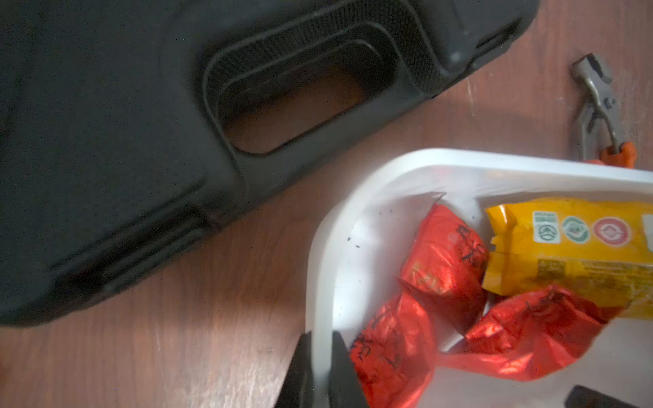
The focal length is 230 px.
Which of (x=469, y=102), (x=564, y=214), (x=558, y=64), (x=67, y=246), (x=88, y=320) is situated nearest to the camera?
(x=67, y=246)

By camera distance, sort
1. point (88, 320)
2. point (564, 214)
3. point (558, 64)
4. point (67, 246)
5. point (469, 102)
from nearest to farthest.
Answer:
point (67, 246), point (88, 320), point (564, 214), point (469, 102), point (558, 64)

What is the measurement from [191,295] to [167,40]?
106mm

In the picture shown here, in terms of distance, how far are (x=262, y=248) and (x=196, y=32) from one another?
94 millimetres

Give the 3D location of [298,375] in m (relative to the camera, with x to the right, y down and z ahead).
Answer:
(-0.007, 0.046, 0.067)

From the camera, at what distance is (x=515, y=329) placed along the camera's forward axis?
0.121m

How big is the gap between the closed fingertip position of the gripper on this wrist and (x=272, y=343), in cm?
5.0

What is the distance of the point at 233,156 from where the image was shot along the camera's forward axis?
0.072 meters

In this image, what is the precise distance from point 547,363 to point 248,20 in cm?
18.7

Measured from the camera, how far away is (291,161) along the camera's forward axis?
0.290ft

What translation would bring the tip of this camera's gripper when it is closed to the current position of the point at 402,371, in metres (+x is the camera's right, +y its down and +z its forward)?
(0.041, 0.027, 0.020)

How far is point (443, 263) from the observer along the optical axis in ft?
0.435

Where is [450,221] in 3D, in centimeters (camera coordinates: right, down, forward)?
(7.9, 0.7, 13.9)

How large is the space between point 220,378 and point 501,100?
0.274 m

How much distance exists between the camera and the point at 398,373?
11.5 centimetres

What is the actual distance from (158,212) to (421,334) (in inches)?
5.14

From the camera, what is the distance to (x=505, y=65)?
19.2 centimetres

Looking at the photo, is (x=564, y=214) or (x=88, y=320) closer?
(x=88, y=320)

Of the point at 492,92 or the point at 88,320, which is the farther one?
the point at 492,92

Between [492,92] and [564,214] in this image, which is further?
[492,92]

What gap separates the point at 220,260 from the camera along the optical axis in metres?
0.123

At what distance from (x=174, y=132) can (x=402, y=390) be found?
138 mm

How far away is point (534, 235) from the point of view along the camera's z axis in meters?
0.134

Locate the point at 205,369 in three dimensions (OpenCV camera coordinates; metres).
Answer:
(-0.061, 0.079, 0.120)

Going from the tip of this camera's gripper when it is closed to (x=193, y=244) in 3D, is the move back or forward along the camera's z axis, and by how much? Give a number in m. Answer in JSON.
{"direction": "back", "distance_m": 0.023}

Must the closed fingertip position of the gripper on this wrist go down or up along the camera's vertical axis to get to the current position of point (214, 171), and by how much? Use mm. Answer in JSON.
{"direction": "up", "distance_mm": 60}

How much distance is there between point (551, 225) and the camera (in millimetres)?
133
